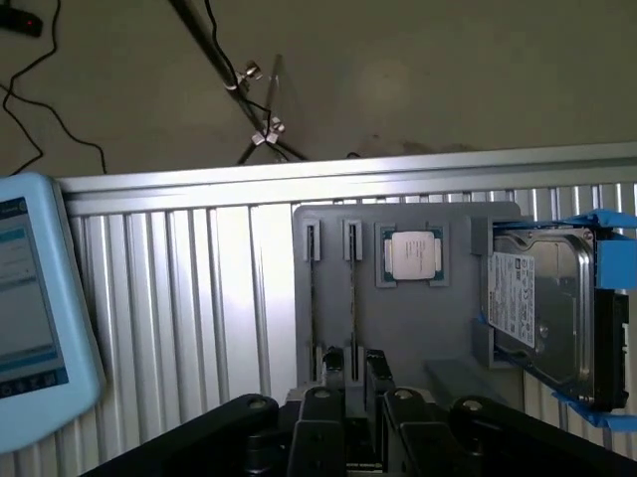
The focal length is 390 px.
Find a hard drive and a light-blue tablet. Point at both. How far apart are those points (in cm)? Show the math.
Hard drive: at (558, 327), depth ≈ 23.1 cm
Light-blue tablet: at (52, 373), depth ≈ 32.5 cm
Gap across the image ≈ 37.1 cm
Depth gap = 32.5 - 23.1 = 9.4 cm
Straight-line distance = √(gap across the image² + depth gap²) = √(37.1² + 9.4²) = 38.3 cm
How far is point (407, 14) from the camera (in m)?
1.20
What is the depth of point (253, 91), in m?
1.19
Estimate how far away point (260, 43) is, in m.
1.19
